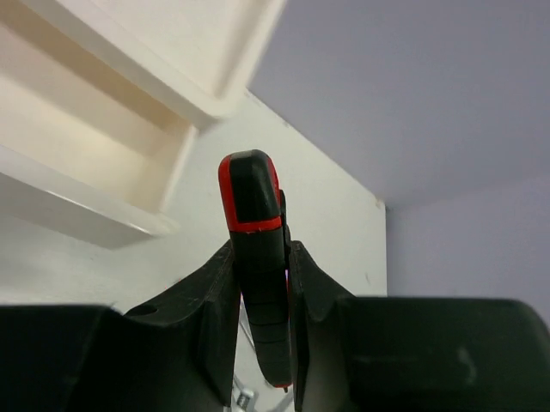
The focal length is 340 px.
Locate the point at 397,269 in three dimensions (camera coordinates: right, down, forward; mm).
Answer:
(336, 167, 939)

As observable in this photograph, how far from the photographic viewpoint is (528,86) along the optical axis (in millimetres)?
568

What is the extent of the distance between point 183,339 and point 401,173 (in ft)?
2.792

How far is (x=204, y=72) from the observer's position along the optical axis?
267 millimetres

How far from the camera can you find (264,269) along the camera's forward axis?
0.123m

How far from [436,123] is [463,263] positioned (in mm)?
371

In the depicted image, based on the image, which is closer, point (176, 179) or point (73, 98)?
point (176, 179)

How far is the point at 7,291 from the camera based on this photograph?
0.330 m

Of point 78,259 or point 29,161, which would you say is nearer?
point 29,161

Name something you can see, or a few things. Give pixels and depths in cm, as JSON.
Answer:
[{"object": "drawer", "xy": [86, 172], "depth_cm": 27.0}]

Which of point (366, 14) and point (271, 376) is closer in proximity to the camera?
point (271, 376)

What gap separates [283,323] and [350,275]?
68.4 centimetres

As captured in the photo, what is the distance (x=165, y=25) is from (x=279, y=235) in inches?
8.44

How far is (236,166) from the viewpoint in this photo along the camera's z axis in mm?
107

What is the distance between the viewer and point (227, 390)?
0.356ft

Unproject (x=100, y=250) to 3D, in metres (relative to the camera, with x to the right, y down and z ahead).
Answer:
(-0.214, 0.048, 0.404)

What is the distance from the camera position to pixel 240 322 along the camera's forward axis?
52.6 centimetres

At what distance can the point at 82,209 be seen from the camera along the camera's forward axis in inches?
7.64
